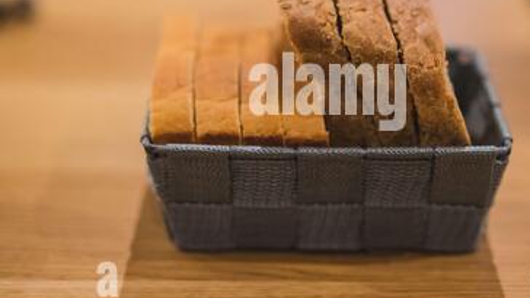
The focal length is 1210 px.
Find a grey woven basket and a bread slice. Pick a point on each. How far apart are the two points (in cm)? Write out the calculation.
Grey woven basket: pixel (339, 186), depth ≈ 67.1 cm
Bread slice: pixel (315, 31), depth ≈ 65.6 cm
Difference across the image ≈ 8.6 cm
Depth difference = 67.1 − 65.6 = 1.5 cm
Straight-line distance = √(difference across the image² + depth difference²) = √(8.6² + 1.5²) = 8.7 cm
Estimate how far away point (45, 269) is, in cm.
68.8
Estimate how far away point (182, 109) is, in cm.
66.9
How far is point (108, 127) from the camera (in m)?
0.838
